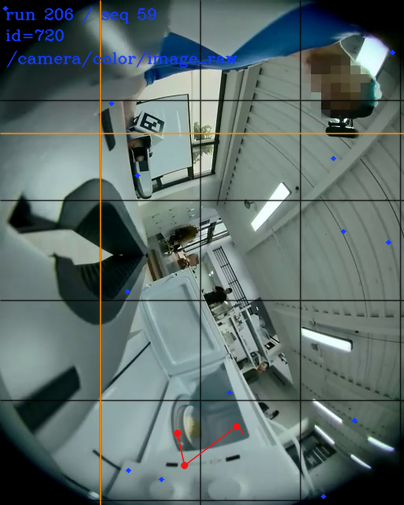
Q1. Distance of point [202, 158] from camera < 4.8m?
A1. yes

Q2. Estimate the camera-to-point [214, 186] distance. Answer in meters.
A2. 3.1m

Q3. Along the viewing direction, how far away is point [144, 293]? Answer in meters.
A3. 0.4m

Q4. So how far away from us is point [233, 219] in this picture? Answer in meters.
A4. 3.8m

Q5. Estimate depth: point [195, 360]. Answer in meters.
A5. 0.3m

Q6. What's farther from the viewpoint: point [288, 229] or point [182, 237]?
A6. point [182, 237]

